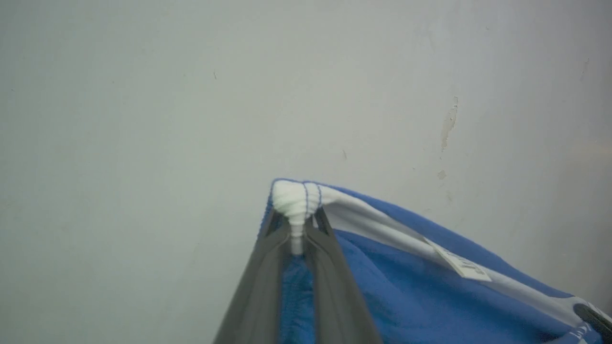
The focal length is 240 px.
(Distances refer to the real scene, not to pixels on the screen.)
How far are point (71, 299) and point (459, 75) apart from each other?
0.650 meters

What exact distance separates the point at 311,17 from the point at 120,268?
40.6cm

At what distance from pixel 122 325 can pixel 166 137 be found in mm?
248

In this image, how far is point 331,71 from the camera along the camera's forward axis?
0.337 m

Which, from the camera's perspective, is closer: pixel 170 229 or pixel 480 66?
pixel 170 229

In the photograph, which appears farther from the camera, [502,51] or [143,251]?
[502,51]

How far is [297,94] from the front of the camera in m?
0.326

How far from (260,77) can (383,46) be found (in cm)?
19.4

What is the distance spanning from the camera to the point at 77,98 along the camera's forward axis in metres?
0.252

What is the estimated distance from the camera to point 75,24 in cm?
24.5

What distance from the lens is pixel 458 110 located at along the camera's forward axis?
0.406 m

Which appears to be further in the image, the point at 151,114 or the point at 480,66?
the point at 480,66

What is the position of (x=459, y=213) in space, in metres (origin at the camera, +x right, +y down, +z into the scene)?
(0.279, 0.086, 0.425)

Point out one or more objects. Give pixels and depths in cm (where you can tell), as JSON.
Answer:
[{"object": "garment", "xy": [431, 296]}, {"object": "wall", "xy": [143, 95], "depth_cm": 27.0}]

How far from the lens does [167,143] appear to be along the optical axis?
280mm

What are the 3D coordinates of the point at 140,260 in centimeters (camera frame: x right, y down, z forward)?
(-20.2, 11.6, 28.7)

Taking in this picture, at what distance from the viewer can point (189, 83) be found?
284 mm

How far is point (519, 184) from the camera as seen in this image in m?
0.461
